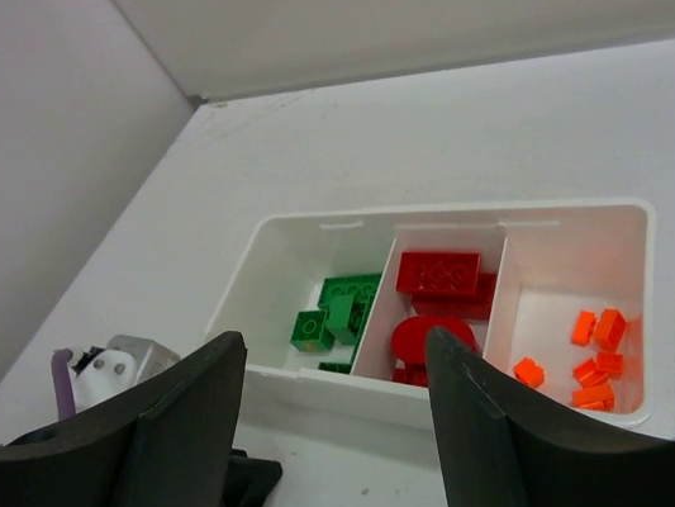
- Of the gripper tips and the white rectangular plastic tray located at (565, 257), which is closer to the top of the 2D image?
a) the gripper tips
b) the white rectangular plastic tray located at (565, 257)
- b
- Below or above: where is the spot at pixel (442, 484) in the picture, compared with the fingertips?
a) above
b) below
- b
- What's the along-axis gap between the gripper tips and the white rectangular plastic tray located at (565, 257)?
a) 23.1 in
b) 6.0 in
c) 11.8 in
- b
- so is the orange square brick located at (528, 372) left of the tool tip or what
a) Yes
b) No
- b
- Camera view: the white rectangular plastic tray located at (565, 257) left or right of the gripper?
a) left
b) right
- b
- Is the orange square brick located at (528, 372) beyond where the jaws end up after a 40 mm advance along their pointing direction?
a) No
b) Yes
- b
